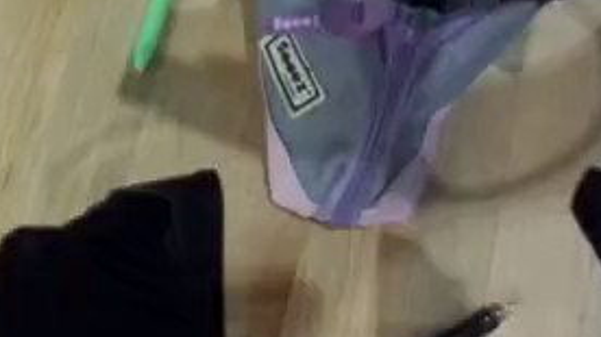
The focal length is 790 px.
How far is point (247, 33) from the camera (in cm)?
40.8
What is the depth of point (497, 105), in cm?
40.6
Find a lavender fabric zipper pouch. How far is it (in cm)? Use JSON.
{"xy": [373, 59], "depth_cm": 31.8}
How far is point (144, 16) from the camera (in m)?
0.407
